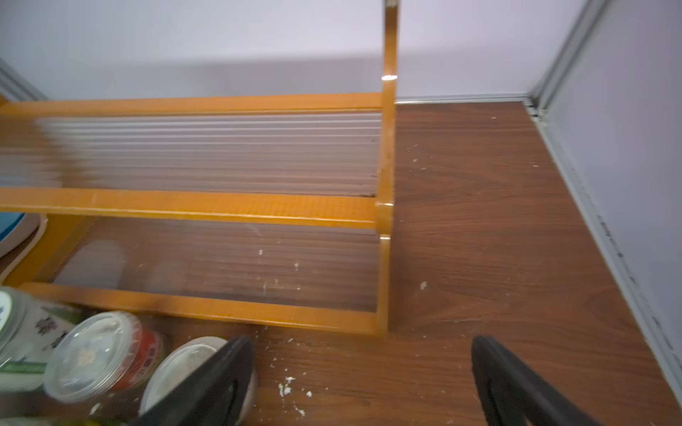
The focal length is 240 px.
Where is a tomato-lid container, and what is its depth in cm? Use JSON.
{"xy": [110, 354], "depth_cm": 22.3}
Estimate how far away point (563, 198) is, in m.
0.364
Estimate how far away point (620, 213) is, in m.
0.343
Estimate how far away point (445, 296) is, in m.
0.296
